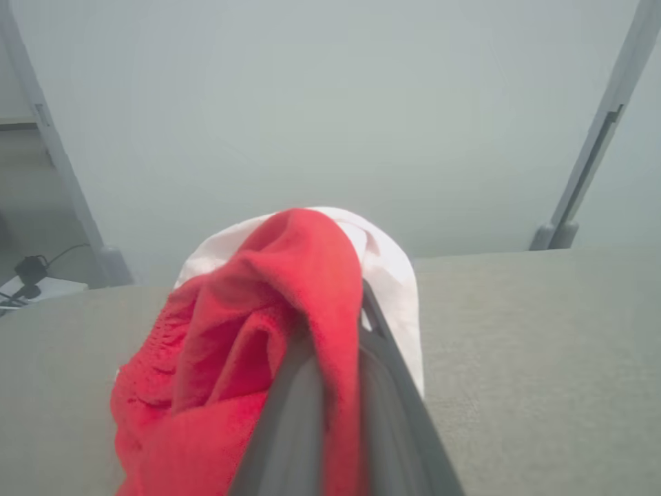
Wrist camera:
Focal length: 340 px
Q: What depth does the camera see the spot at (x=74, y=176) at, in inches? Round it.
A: approx. 24in
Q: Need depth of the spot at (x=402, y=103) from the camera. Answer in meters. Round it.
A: approx. 0.59m
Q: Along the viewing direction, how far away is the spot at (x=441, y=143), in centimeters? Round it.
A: approx. 64cm
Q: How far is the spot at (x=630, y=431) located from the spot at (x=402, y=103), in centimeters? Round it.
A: approx. 54cm
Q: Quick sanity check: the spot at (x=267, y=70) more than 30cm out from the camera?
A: yep
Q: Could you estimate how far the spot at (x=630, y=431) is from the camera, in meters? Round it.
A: approx. 0.22m
